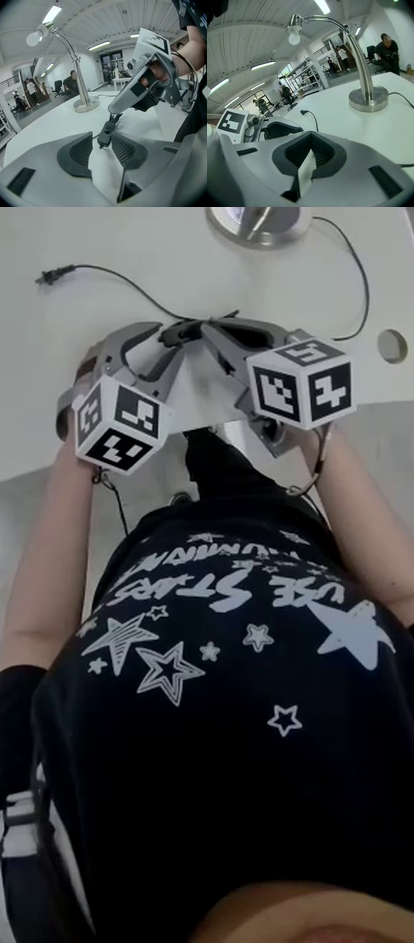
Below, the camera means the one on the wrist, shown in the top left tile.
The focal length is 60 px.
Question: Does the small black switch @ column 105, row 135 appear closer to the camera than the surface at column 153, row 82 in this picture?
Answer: Nope.

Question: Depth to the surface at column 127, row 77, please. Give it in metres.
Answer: About 1.496 metres.

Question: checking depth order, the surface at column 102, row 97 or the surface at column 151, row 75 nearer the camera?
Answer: The surface at column 151, row 75.

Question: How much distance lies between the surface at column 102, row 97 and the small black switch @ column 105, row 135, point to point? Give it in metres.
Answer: About 0.317 metres.

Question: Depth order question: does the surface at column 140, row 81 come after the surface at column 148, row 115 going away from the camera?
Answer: Nope.

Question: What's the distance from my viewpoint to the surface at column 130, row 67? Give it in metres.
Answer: About 0.130 metres.

